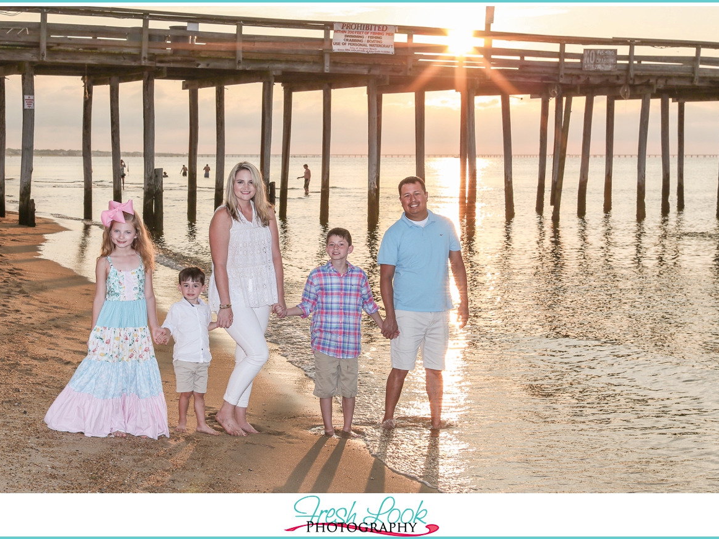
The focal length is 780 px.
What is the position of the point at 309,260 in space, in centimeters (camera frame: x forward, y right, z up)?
(1572, -99, 19)

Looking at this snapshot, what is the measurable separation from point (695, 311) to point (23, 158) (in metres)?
13.0

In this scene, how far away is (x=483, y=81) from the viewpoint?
63.3ft

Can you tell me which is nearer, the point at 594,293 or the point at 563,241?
the point at 594,293

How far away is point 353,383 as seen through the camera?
4918mm

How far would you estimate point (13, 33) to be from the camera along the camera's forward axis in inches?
568

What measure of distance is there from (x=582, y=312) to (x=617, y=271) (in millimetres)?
4558

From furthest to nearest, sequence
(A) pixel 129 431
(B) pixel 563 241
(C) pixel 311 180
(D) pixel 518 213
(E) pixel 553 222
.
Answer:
(C) pixel 311 180 > (D) pixel 518 213 > (E) pixel 553 222 > (B) pixel 563 241 > (A) pixel 129 431

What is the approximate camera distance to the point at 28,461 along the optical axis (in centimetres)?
394

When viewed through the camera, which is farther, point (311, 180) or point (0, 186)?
point (311, 180)

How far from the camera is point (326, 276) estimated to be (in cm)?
483

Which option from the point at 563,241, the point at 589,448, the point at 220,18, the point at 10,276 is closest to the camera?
the point at 589,448

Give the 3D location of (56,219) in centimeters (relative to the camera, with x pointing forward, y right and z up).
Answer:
(1979, -765, 127)

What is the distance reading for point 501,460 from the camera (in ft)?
16.4

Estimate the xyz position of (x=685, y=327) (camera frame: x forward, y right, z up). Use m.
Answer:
(9.82, 4.09, -0.72)

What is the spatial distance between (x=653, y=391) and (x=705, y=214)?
25.2m

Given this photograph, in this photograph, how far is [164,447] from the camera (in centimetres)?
436

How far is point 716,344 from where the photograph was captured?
29.3 feet

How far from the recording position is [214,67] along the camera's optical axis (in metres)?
16.1

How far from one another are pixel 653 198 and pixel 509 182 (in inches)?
1114

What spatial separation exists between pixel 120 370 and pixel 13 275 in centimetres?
583

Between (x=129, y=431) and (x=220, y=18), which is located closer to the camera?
(x=129, y=431)

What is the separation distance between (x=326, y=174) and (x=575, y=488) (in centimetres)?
1650
